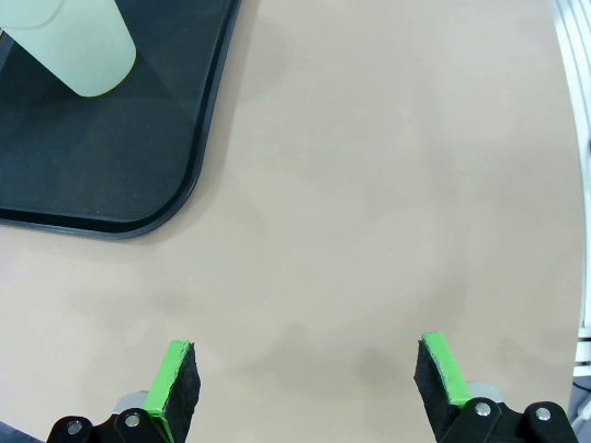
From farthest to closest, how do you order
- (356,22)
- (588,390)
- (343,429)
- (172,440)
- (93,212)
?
(588,390) > (356,22) > (93,212) > (343,429) > (172,440)

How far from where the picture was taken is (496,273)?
0.26 m

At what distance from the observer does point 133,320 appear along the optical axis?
0.26 m

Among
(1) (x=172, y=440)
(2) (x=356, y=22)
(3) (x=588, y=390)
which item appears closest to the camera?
(1) (x=172, y=440)

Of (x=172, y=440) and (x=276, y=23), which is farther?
(x=276, y=23)

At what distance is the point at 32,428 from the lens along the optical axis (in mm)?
240

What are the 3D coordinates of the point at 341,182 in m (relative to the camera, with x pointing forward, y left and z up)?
(0.275, -0.032, 0.027)

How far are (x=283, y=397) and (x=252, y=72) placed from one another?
0.785ft

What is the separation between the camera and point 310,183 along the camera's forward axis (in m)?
0.28

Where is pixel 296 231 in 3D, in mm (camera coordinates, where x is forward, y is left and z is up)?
(269, -1, -7)

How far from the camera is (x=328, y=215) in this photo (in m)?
0.27

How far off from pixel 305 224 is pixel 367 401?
0.13 meters

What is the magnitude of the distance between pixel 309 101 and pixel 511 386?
0.26 metres

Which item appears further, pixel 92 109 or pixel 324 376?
pixel 92 109

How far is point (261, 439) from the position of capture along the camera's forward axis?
24.0 cm

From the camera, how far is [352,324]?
25.5 centimetres

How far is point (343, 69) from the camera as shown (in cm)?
29.5

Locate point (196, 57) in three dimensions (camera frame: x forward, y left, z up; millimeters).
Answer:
(297, 80, 133)

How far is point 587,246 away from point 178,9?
1.706ft

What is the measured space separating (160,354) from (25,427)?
150 mm

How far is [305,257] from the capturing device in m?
0.27

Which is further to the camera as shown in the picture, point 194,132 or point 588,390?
point 588,390

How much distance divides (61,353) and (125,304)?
0.07 meters
